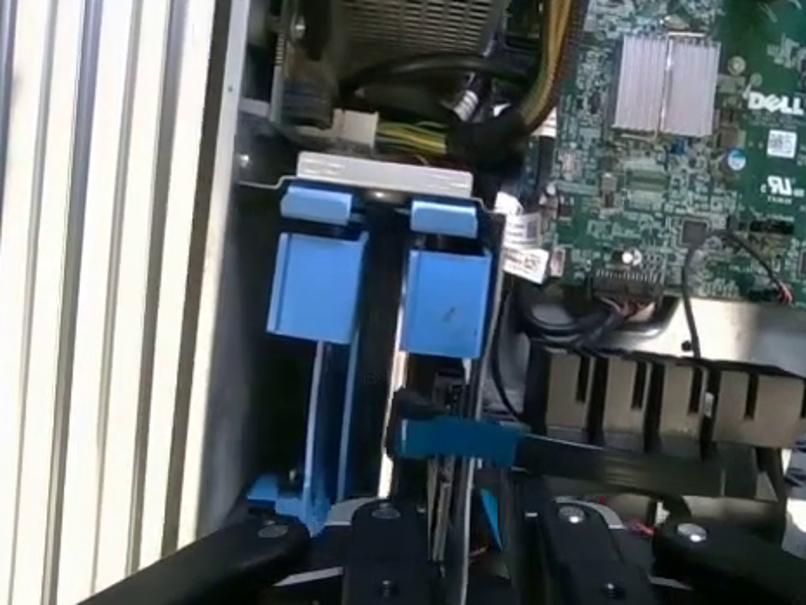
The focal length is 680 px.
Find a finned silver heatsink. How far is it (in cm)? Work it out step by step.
Location: (666, 71)
Endpoints: (619, 79), (714, 88)
Apparent size = sqrt((714 - 619)^2 + (88 - 79)^2) = 95 px
Physical size: about 4.2 cm
Depth = focal length * physical size / apparent size = 680 * 4.2 / 95 = 30.1 cm
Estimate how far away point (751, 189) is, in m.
0.315
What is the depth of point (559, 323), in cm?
31.0
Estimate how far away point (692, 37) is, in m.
0.303
